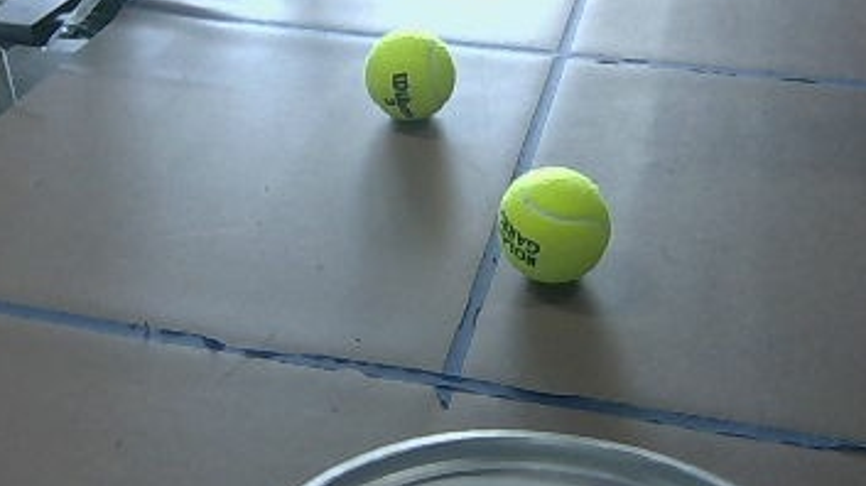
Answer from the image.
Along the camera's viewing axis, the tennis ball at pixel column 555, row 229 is 26 inches out.
